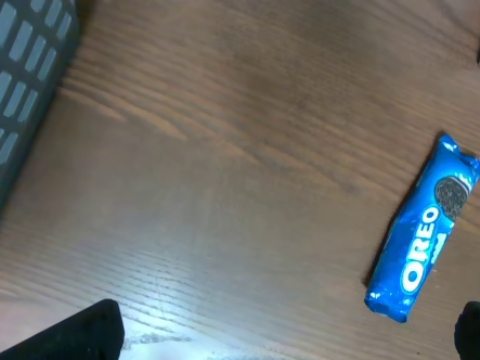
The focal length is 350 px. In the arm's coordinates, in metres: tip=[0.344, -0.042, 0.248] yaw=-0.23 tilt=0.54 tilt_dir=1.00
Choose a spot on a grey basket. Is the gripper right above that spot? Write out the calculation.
Grey basket: at (7, 38)
Spot straight below the gripper: (234, 241)
Error right in the picture ≈ -0.148 m
Error up in the picture ≈ 0.137 m
Picture right, in the arm's axes = (cos(yaw), sin(yaw)) = (cos(-0.23), sin(-0.23)) = (0.974, -0.228)
Picture up, in the arm's axes = (-sin(yaw), cos(yaw)) = (0.228, 0.974)
Move = error right · picture right + error up · picture up = -0.148 · (0.974, -0.228) + 0.137 · (0.228, 0.974) = (-0.113, 0.167) m
Target = tip + move = (0.344, -0.042) + (-0.113, 0.167) = (0.231, 0.125) m
Distance to move = √((-0.113)² + 0.167²) = 0.202 m
Lined up (within 0.02 m)? 0.202 ≥ 0.02, so no
